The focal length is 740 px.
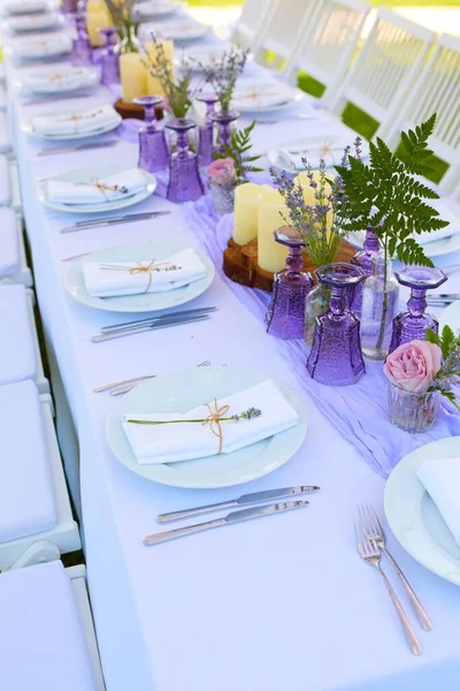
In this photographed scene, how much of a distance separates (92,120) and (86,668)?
161 cm

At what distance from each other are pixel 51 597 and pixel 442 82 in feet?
6.81

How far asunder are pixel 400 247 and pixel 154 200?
3.01 ft

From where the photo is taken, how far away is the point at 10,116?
2.83m

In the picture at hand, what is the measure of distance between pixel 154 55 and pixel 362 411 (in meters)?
1.69

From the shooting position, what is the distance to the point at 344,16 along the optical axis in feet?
9.85

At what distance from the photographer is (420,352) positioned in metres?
0.88

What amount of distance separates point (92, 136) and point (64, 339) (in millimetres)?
991

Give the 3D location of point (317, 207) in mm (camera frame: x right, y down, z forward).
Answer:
(126, -196, 1052)

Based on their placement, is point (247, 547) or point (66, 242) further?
point (66, 242)

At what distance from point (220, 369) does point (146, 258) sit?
44 cm

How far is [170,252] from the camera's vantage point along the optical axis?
4.67ft

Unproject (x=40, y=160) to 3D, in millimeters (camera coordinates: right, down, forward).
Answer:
(-516, -504, 2008)

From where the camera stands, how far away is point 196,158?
169 centimetres

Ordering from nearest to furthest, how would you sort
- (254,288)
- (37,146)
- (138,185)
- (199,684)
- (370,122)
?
(199,684) → (254,288) → (138,185) → (37,146) → (370,122)

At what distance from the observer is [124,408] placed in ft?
3.25

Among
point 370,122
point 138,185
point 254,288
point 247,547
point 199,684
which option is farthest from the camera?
point 370,122

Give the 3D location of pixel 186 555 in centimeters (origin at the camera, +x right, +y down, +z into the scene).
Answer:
(-5, 23, 81)

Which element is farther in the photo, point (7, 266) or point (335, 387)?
point (7, 266)

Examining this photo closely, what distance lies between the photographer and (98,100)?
2.47m

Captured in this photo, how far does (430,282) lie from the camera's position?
3.08ft

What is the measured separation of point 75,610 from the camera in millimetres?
1028
